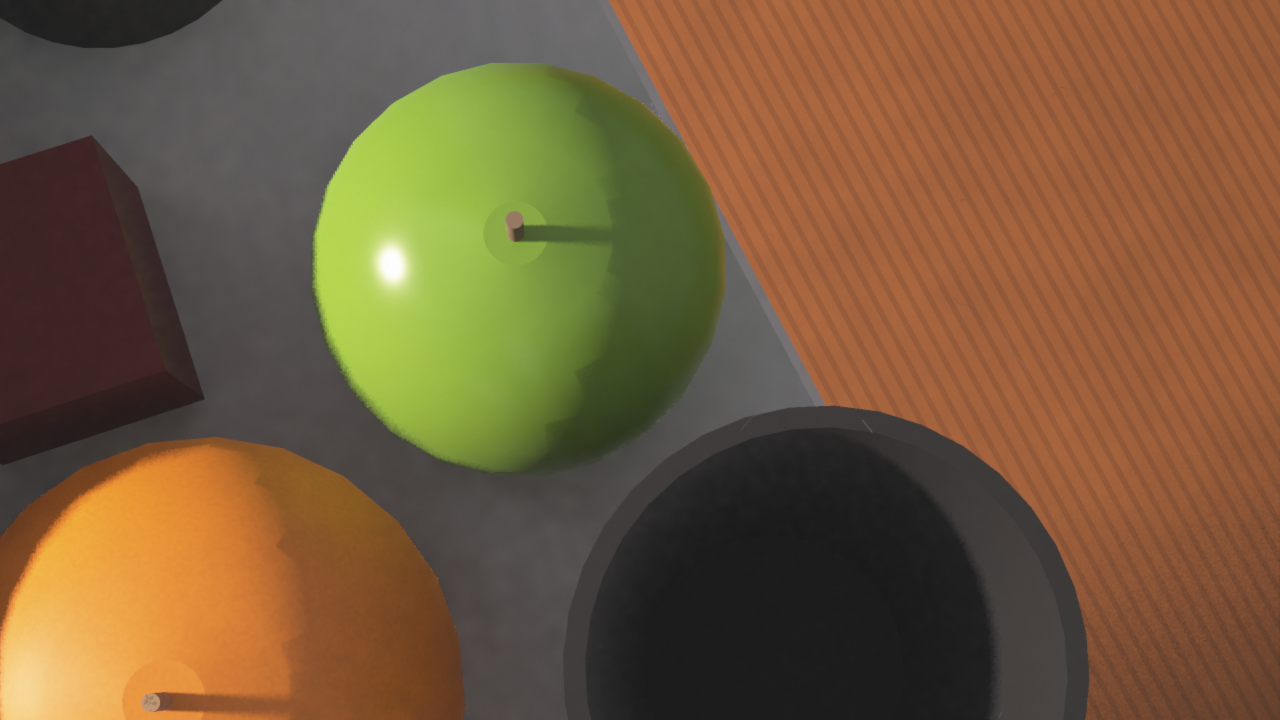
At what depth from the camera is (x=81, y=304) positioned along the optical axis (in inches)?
13.53

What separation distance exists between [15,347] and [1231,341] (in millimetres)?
1013

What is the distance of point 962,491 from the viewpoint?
0.31 metres

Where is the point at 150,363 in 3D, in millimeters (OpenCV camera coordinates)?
(-75, 1, 343)

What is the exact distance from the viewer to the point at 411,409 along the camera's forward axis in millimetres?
337

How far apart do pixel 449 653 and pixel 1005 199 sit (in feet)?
3.19

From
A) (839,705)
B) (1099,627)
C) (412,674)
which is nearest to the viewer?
(412,674)

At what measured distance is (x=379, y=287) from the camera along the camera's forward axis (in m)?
0.33

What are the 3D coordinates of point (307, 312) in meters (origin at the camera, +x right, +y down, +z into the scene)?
(-0.057, -0.008, 0.384)

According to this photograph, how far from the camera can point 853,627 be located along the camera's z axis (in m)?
0.38

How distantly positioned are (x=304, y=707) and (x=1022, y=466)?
3.196ft

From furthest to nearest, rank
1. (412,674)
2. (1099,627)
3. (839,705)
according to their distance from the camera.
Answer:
(1099,627) → (839,705) → (412,674)

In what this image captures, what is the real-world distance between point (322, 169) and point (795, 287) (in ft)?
2.88

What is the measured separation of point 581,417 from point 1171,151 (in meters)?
1.00

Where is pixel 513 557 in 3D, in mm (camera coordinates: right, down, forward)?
(-22, 34, 379)

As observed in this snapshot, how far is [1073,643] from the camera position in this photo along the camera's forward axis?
30.2cm

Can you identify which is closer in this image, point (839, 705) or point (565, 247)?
point (565, 247)

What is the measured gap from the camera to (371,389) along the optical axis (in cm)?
34.0

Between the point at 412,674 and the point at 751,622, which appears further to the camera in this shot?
the point at 751,622

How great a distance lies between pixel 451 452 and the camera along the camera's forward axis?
1.126 ft

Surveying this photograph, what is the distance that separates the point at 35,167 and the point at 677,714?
0.14 meters

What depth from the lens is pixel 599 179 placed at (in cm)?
33.0
